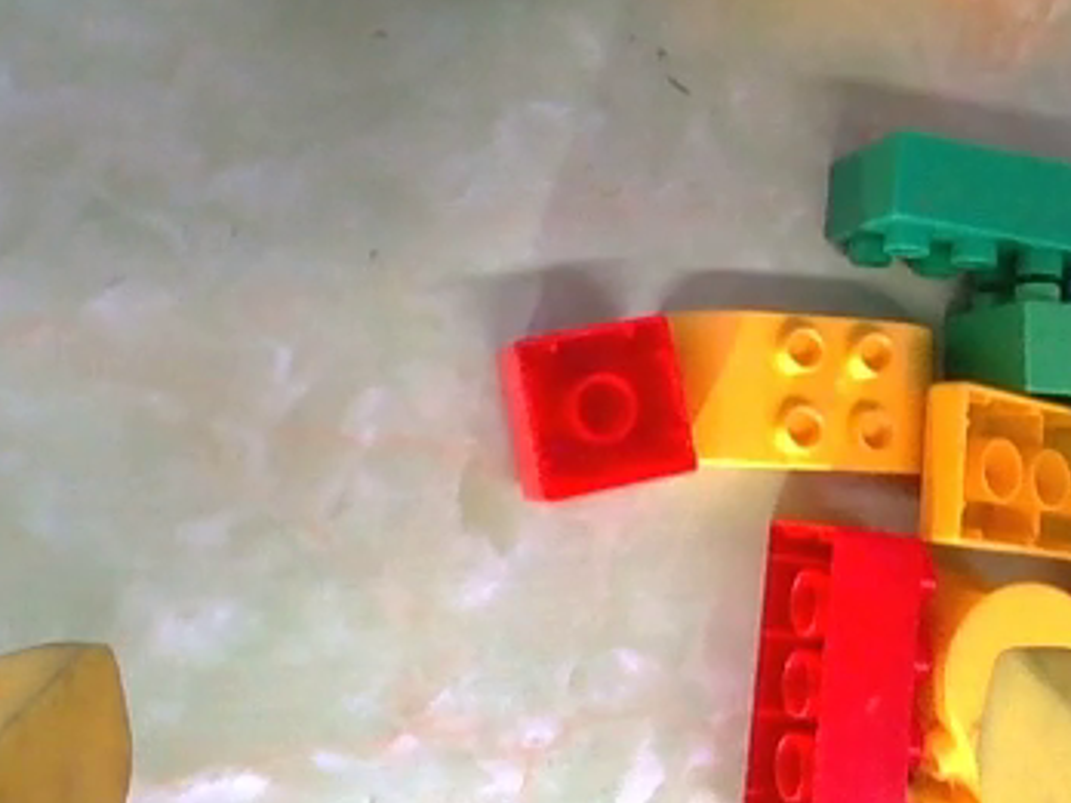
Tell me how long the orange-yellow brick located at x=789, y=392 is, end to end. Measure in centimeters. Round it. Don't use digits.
five centimetres

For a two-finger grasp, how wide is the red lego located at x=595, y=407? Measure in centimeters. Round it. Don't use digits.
three centimetres

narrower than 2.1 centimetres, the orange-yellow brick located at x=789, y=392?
nope

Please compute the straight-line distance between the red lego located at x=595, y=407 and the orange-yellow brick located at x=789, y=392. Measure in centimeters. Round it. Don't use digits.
four centimetres

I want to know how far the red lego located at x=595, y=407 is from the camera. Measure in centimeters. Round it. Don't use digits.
twenty-four centimetres

